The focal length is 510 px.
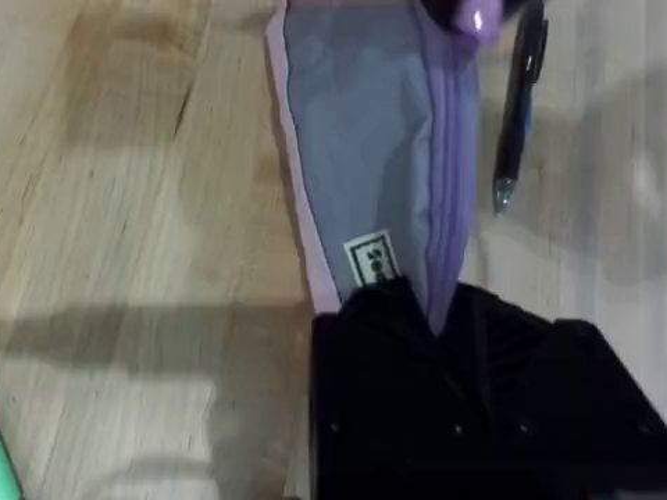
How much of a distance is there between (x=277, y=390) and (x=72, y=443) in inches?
3.69

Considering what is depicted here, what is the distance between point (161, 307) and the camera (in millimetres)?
239

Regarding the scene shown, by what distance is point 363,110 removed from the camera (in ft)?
0.67

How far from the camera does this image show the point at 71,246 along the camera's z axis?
0.23 meters

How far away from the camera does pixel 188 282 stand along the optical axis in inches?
9.64

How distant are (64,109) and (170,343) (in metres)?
0.13

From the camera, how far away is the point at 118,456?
8.64 inches

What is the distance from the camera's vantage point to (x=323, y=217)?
0.720 feet

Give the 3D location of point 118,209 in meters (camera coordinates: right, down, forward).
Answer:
(-0.107, -0.020, 0.245)

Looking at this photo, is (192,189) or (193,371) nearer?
(193,371)

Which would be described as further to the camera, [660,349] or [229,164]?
[660,349]

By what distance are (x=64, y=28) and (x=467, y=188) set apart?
0.22 metres

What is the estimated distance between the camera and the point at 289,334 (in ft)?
0.83

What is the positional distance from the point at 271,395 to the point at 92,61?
0.20 meters

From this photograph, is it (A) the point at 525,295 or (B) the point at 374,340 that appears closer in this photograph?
(B) the point at 374,340

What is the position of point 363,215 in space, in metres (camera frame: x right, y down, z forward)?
(0.012, -0.014, 0.208)

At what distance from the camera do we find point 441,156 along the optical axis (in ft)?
0.62
